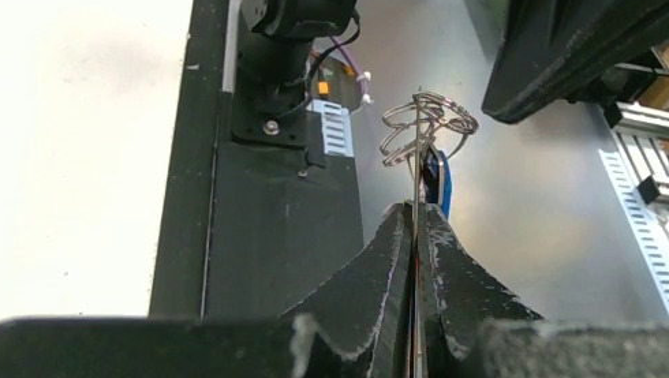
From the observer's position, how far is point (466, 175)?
62.3 centimetres

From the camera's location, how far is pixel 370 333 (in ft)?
0.236

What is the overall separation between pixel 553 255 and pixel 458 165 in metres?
0.137

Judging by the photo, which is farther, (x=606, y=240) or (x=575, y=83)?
(x=606, y=240)

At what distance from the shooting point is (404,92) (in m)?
0.672

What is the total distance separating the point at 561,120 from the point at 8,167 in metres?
0.597

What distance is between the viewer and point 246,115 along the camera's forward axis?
567 mm

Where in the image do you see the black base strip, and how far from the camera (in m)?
(255, 206), 0.521 m

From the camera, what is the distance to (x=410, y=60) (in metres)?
0.709

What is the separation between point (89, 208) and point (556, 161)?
0.495 metres

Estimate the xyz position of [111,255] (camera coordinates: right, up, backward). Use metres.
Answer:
(-0.158, -0.047, -0.459)

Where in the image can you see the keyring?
(426, 122)

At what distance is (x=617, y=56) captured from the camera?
190 mm

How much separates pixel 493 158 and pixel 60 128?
16.57 inches

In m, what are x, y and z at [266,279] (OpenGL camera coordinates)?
(-0.050, -0.070, -0.483)

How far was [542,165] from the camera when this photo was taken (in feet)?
2.200

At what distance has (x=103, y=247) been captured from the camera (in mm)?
461

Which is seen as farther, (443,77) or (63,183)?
(443,77)

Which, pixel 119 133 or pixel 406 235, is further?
pixel 119 133
